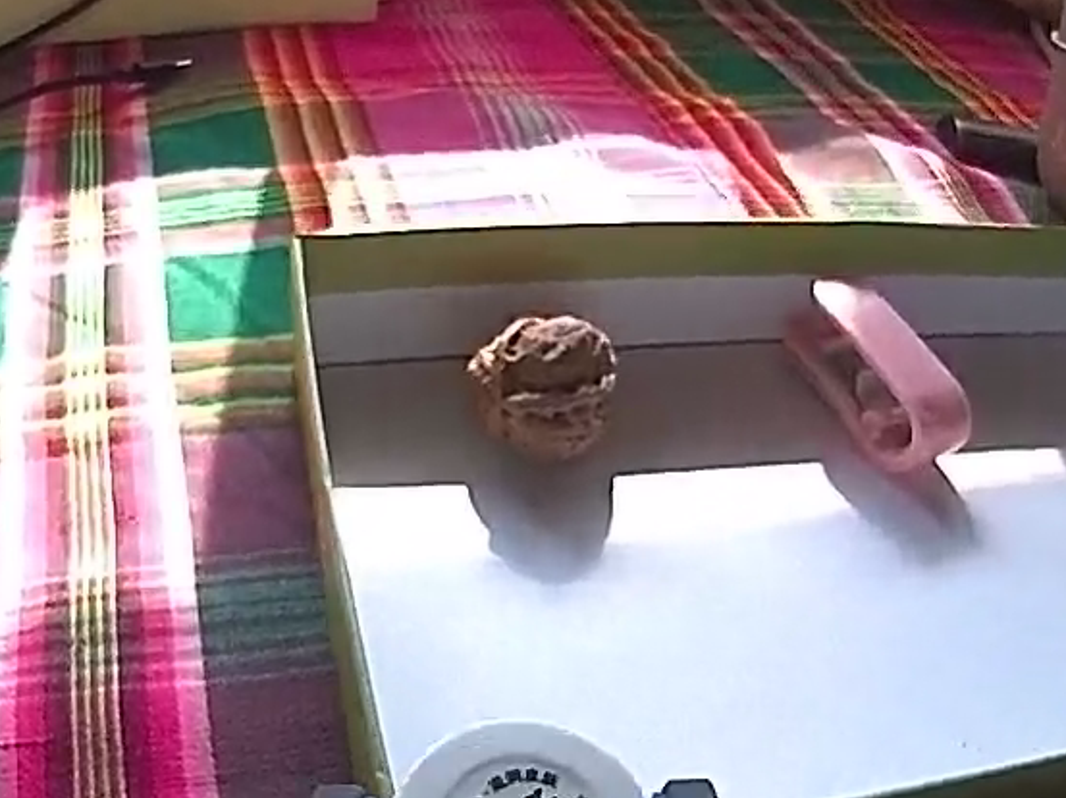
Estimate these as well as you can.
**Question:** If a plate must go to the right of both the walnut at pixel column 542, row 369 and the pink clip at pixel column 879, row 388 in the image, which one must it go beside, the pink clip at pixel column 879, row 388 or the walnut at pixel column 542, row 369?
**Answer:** the pink clip

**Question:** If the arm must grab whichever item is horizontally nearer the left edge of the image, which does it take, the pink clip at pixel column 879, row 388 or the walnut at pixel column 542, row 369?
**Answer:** the walnut

